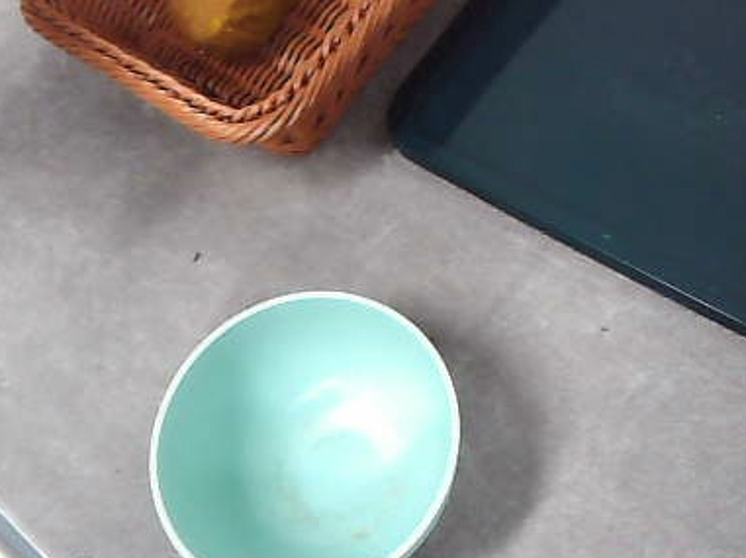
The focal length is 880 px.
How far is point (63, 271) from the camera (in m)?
0.458
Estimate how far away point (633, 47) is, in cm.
40.3
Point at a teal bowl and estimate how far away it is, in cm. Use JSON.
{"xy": [304, 445], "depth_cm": 38.2}
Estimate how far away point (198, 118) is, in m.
0.383
